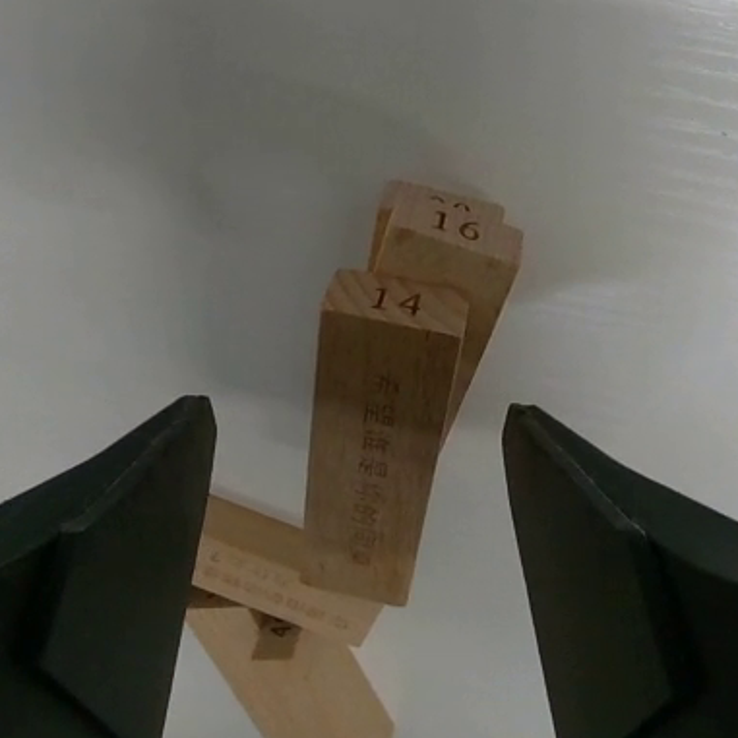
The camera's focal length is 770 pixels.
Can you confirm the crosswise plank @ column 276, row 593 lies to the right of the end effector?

nope

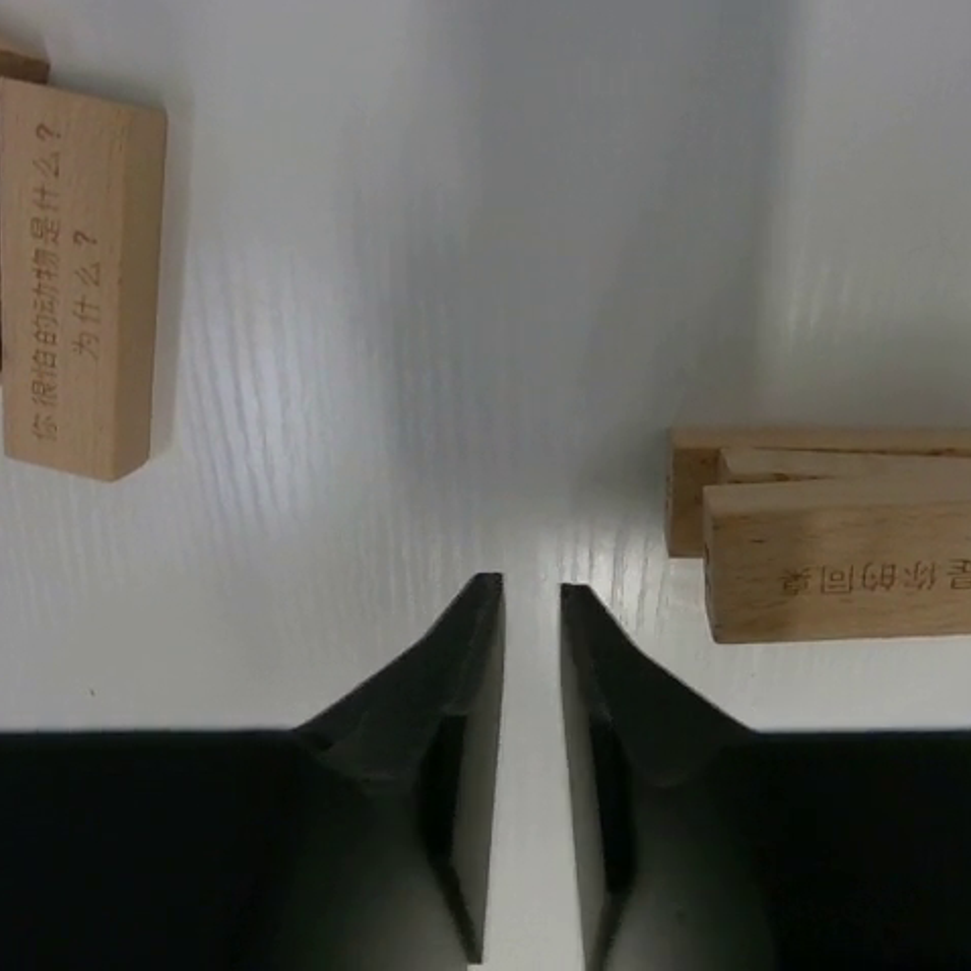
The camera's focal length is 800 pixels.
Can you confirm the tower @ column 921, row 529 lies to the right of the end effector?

yep

